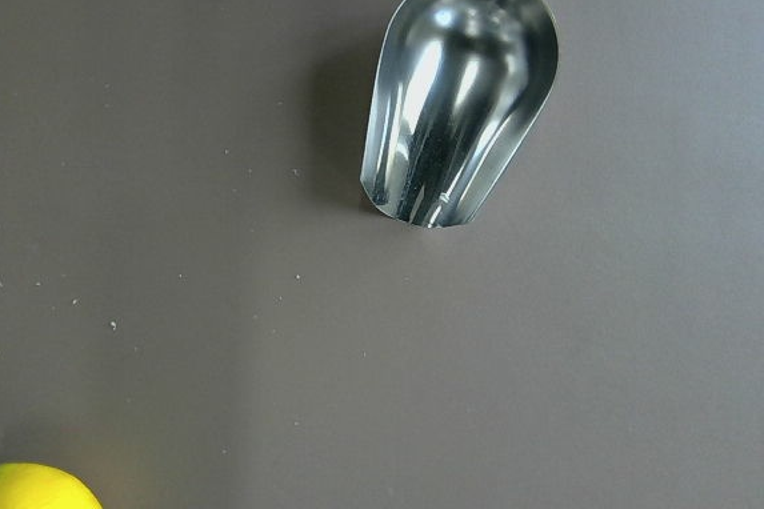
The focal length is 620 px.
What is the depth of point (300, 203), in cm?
37.7
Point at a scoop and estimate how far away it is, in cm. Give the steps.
Pixel: (466, 69)
Edge pixels: (388, 28), (557, 61)
Apparent span = sqrt((557 - 388)^2 + (61 - 28)^2) = 172 px
True span: about 9.7 cm
Distance from the camera = focal length * true span / apparent span = 620 * 9.7 / 172 = 35.0 cm
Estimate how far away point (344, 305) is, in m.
0.374
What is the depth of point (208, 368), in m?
0.370
